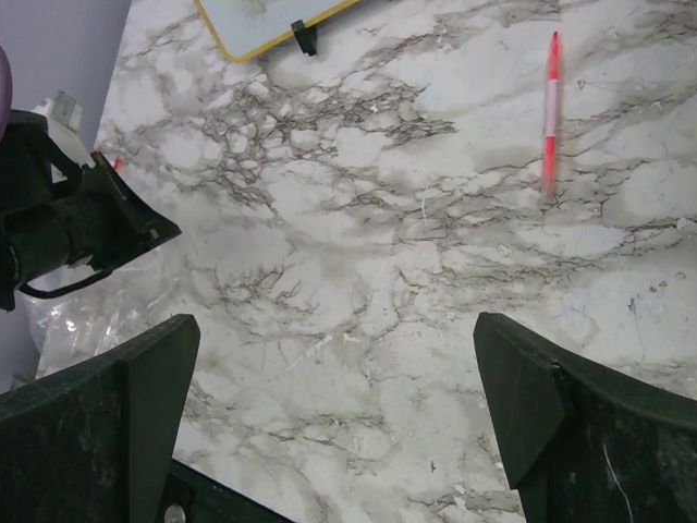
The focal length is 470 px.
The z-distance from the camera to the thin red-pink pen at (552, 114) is 15 in.
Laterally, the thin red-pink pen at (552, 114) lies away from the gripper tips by 6 in right.
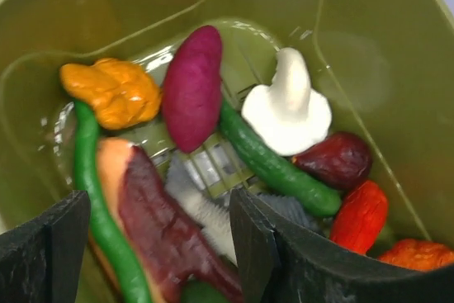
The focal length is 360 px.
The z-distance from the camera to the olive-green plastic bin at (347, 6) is 10 in.
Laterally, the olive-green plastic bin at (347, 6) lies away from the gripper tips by 5 in right.
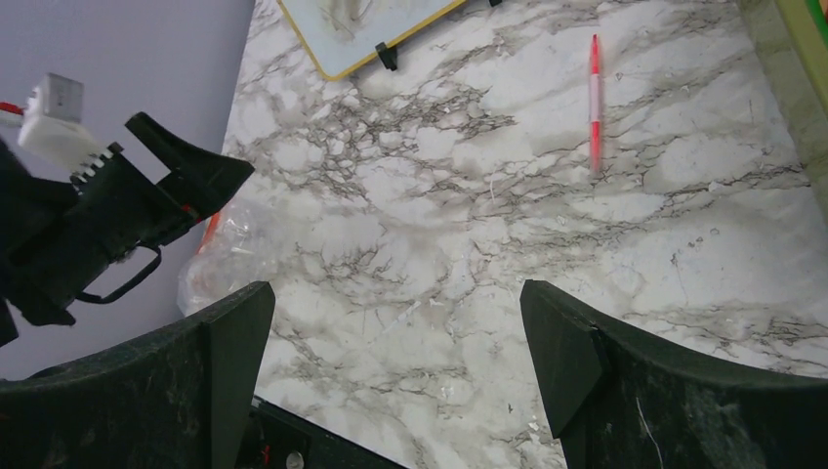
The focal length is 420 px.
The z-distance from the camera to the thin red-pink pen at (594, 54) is 16 in.
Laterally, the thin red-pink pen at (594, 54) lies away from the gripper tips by 7 in right.
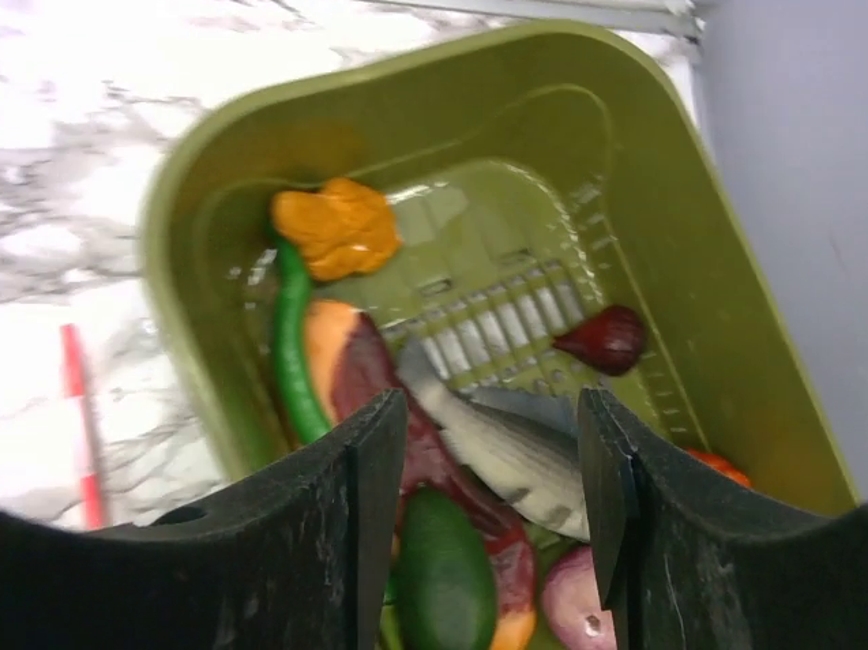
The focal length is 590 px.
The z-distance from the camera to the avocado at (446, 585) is 12 in.
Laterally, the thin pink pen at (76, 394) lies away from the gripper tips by 10 in left.
